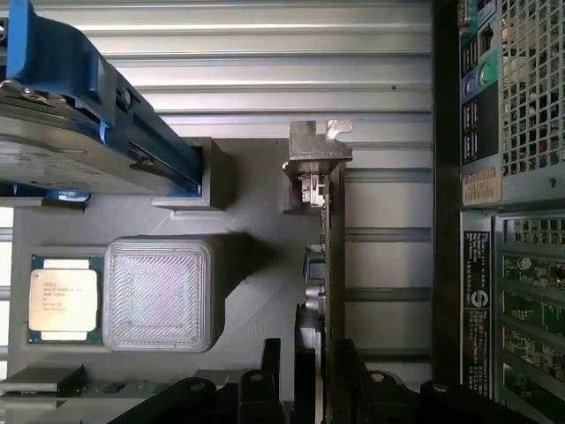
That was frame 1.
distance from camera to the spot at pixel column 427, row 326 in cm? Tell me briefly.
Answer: Roughly 22.7cm.
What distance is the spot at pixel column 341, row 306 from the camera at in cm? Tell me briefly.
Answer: Looks like 22.6cm.
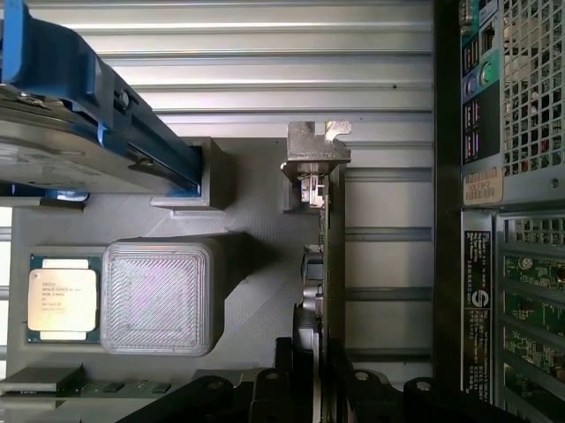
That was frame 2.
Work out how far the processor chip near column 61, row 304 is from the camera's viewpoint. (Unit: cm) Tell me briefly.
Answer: About 21.0cm from the camera.
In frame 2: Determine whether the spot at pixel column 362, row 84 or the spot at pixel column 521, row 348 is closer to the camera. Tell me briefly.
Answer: the spot at pixel column 521, row 348
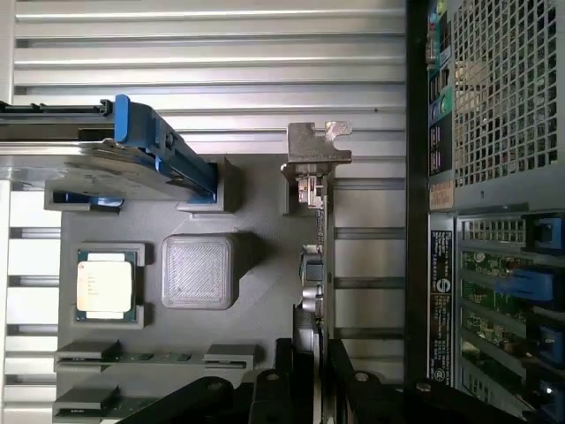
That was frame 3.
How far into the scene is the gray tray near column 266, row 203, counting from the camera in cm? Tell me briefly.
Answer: About 27.6cm from the camera.
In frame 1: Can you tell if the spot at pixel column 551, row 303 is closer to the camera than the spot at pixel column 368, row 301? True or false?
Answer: true
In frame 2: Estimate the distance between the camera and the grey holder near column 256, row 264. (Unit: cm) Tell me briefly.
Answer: Looks like 22.4cm.
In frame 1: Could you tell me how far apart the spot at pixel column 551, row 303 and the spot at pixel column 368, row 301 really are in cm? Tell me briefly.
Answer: approx 9.7cm
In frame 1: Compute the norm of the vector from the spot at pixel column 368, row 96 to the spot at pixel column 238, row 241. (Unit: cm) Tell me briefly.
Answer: 13.1cm
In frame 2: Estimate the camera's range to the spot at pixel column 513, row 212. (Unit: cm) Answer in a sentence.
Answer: That's 19.0cm.
